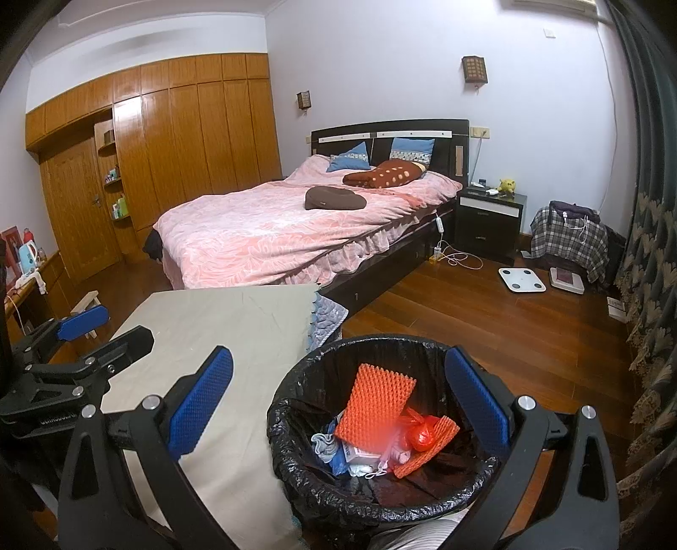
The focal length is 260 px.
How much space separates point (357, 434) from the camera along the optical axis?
35.4 cm

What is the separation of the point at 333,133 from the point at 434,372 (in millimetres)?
2864

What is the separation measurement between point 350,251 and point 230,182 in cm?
273.5

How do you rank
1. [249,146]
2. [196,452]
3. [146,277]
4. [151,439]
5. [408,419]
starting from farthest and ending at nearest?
[249,146] > [146,277] > [408,419] > [196,452] > [151,439]

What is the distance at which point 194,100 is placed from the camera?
2321 millimetres

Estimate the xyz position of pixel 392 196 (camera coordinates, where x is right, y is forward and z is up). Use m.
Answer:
(0.309, 1.432, 0.465)

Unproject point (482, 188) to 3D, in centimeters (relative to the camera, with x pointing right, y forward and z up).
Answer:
(109.1, 168.7, 67.6)

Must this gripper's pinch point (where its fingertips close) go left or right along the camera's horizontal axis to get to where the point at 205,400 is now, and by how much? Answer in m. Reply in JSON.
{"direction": "left", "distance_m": 0.056}

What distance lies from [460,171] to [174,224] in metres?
2.141

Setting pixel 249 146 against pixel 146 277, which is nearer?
pixel 146 277

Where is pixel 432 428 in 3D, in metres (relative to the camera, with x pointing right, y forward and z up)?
(0.155, 0.359, -0.252)

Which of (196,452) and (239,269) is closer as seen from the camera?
(196,452)

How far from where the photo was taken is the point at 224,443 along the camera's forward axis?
0.291 m

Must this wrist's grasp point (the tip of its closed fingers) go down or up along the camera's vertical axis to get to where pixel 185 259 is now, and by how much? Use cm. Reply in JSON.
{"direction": "up", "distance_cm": 10.1}

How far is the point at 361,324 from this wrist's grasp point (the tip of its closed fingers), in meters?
1.150

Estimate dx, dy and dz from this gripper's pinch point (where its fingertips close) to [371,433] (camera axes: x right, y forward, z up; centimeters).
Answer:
(4.9, 22.8, -21.1)

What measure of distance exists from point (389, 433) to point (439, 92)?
2.351m

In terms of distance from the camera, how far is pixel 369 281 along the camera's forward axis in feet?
4.309

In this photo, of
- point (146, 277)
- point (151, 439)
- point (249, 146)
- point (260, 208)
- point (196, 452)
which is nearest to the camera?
point (151, 439)

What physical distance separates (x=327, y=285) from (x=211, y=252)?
511 millimetres

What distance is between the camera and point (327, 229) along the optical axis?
3.640 feet

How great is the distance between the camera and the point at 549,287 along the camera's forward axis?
1.277m

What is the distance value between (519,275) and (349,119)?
7.382ft

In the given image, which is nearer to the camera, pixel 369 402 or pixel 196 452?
pixel 196 452

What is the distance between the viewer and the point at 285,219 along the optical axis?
3.700ft

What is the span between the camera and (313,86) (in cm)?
251.2

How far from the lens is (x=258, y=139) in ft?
10.473
